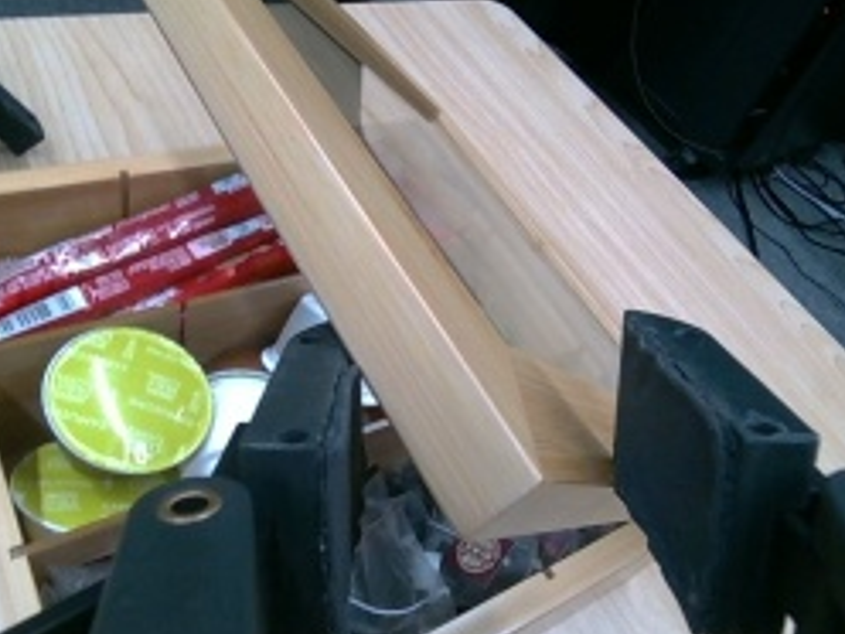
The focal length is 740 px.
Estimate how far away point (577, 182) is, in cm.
50.6
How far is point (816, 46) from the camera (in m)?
1.49
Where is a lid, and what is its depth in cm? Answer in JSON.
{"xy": [124, 383], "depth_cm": 24.0}
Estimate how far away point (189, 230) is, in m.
0.30
